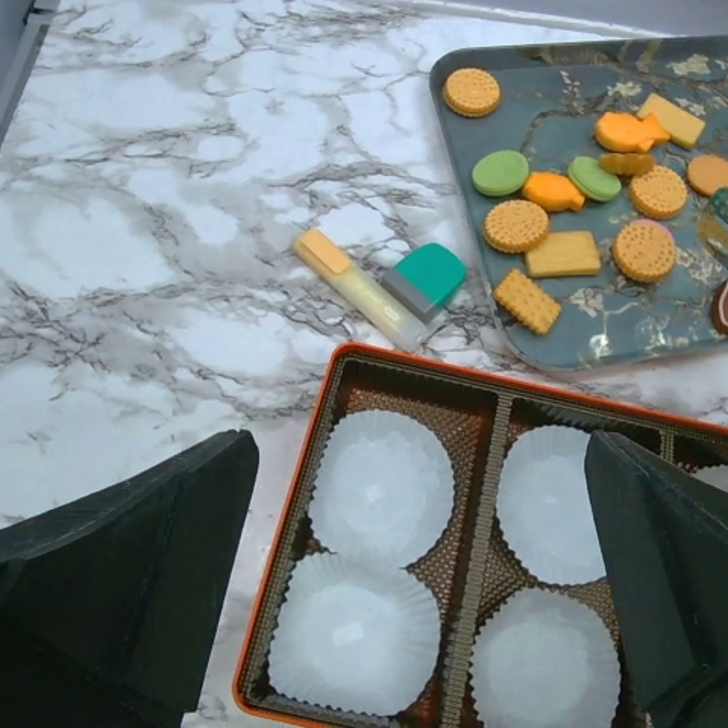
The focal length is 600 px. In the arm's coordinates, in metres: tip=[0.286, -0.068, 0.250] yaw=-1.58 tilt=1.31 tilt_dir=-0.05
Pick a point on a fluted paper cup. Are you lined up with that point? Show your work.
Fluted paper cup: at (543, 511)
Going straight down, the gripper lands at: (388, 562)
Error right in the image ≈ 0.098 m
Error up in the image ≈ 0.033 m
Image right, in the arm's axes = (cos(yaw), sin(yaw)) = (cos(-1.58), sin(-1.58)) = (-0.009, -1.000)
Image up, in the arm's axes = (-sin(yaw), cos(yaw)) = (1.000, -0.009)
Move = error right × image right + error up × image up = 0.098 × (-0.009, -1.000) + 0.033 × (1.000, -0.009) = (0.032, -0.098) m
Target = tip + move = (0.286, -0.068) + (0.032, -0.098) = (0.318, -0.166) m
Length of the move = √(0.032² + (-0.098)²) = 0.103 m
Lined up (within 0.02 m)? 0.103 ≥ 0.02, so no
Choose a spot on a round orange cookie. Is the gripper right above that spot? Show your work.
Round orange cookie: at (658, 193)
Going straight down, the gripper lands at: (388, 562)
Error right in the image ≈ 0.206 m
Error up in the image ≈ 0.284 m
Image right, in the arm's axes = (cos(yaw), sin(yaw)) = (cos(-1.58), sin(-1.58)) = (-0.009, -1.000)
Image up, in the arm's axes = (-sin(yaw), cos(yaw)) = (1.000, -0.009)
Move = error right × image right + error up × image up = 0.206 × (-0.009, -1.000) + 0.284 × (1.000, -0.009) = (0.282, -0.209) m
Target = tip + move = (0.286, -0.068) + (0.282, -0.209) = (0.568, -0.277) m
Length of the move = √(0.282² + (-0.209)²) = 0.351 m
Lined up (within 0.02 m)? 0.351 ≥ 0.02, so no
